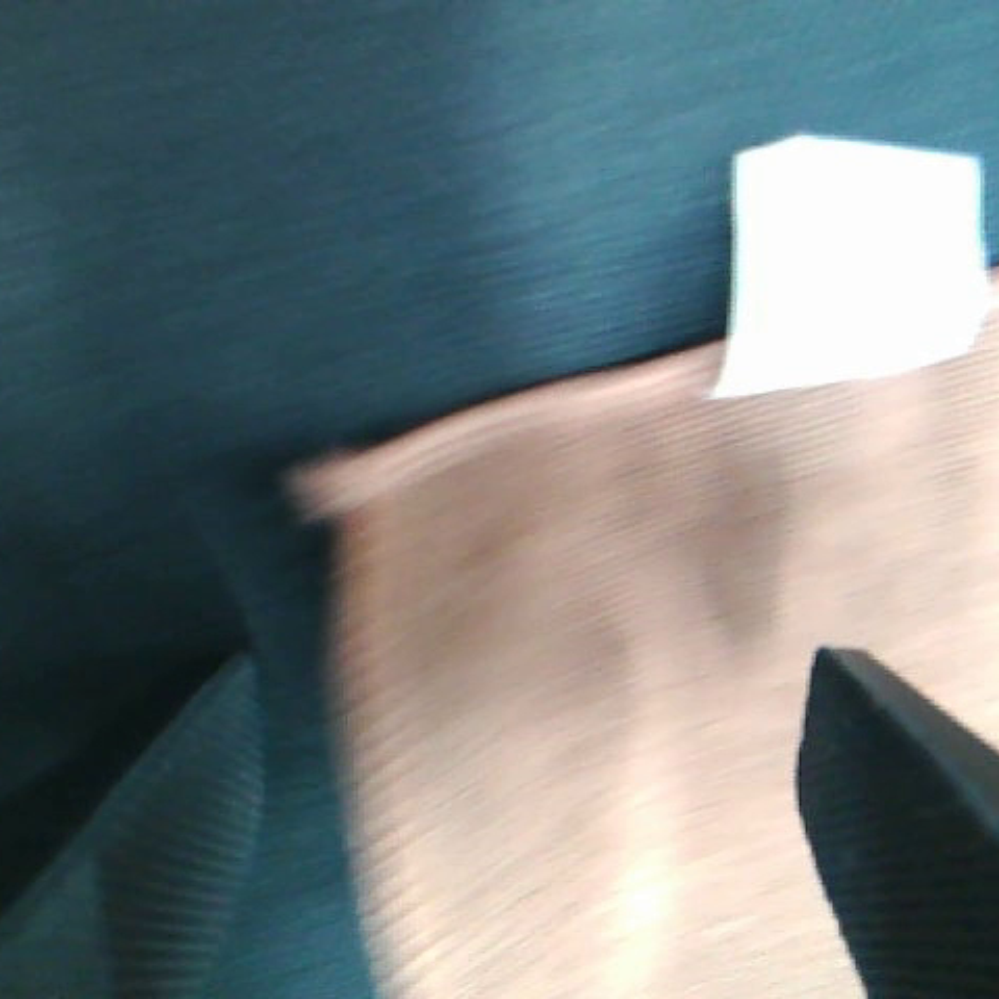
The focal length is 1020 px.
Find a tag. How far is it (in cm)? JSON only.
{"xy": [850, 263], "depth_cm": 13.0}
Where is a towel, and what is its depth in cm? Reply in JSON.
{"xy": [702, 565], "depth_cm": 13.4}
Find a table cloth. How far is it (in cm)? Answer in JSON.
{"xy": [286, 207], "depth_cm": 10.9}
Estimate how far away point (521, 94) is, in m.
0.114
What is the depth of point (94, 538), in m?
0.110
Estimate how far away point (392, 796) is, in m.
0.127
